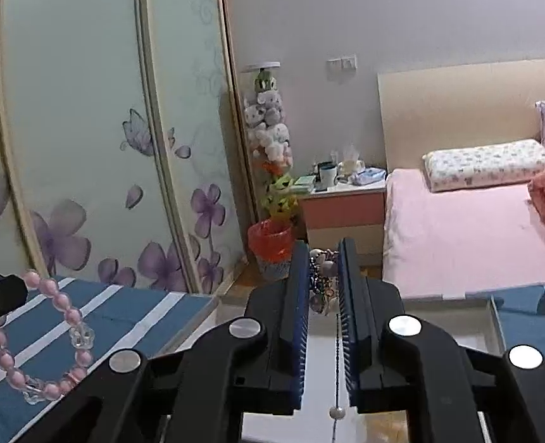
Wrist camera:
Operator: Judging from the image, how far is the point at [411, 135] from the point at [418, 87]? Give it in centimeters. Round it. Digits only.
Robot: 28
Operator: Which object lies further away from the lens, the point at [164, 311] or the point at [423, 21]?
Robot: point at [423, 21]
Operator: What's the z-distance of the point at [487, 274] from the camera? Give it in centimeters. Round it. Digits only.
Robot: 99
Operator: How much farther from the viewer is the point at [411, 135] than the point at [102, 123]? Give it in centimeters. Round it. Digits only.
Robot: 72
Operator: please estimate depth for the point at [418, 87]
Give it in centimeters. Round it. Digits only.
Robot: 196
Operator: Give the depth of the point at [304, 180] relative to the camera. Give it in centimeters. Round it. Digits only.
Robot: 218
